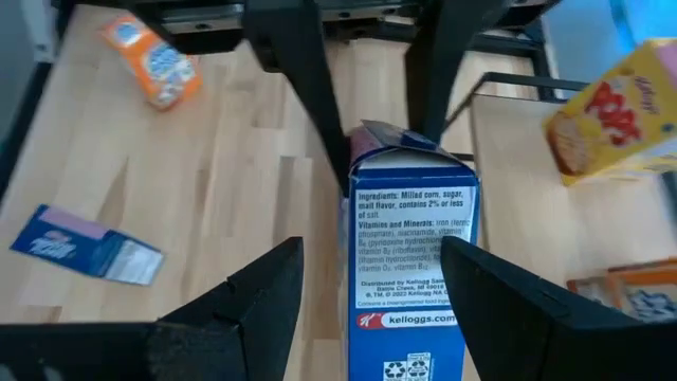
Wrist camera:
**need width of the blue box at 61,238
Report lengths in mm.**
41 millimetres

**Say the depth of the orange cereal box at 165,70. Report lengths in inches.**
Depth: 16.4 inches.

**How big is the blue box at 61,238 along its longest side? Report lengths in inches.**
It's about 5.2 inches long.

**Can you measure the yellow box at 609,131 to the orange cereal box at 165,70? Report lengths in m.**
That's roughly 0.470 metres.

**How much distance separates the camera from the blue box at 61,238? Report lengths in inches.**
The camera is 11.2 inches from the blue box at 61,238.

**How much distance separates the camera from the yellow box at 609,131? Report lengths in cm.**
Depth: 28.4 centimetres.

